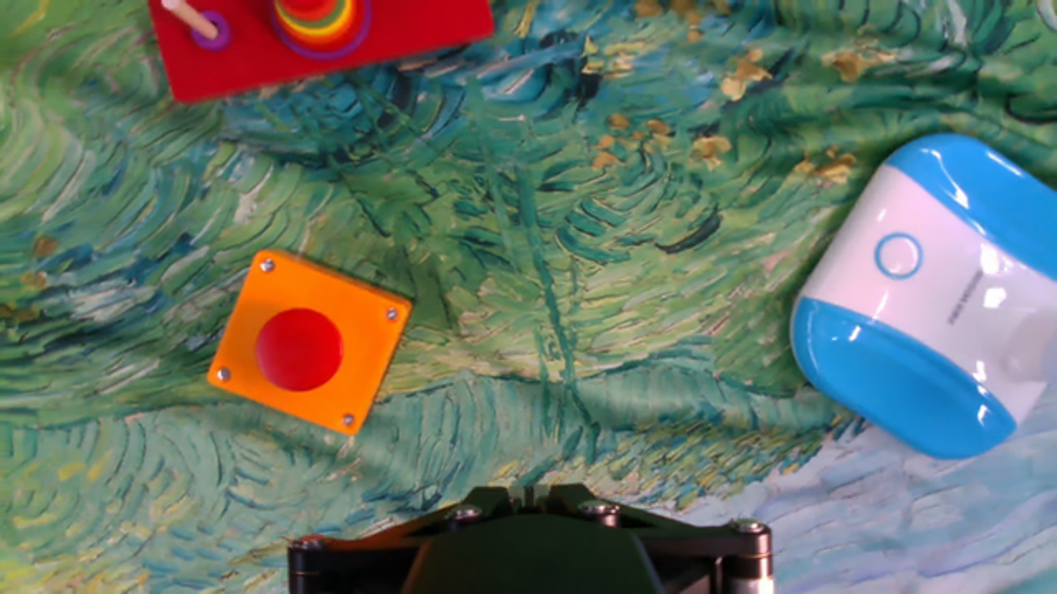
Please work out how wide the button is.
0.025 m

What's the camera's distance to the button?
0.425 m

